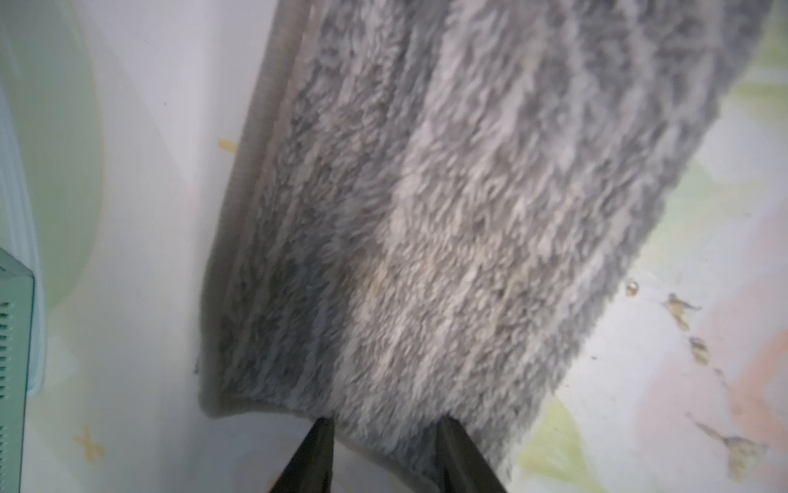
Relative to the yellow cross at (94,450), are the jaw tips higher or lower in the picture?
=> higher
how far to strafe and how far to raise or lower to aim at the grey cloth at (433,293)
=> right by 0.014 m, up by 0.040 m
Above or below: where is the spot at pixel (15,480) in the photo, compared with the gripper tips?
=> below
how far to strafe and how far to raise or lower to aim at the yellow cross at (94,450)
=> left by 0.158 m, down by 0.065 m
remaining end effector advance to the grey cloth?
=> approximately 0.009 m
